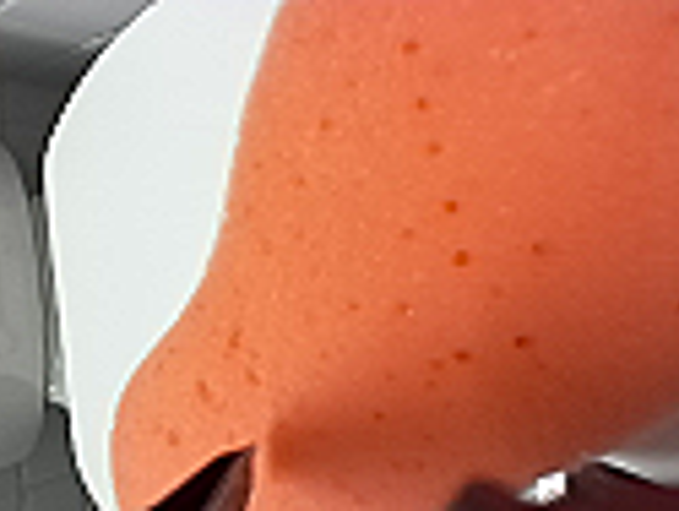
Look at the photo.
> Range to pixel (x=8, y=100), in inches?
Approx. 21.7 in
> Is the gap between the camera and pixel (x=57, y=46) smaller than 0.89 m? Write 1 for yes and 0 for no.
1
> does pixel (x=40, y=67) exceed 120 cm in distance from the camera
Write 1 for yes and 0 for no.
0
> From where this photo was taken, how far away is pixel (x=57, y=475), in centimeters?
Approx. 64.1 cm
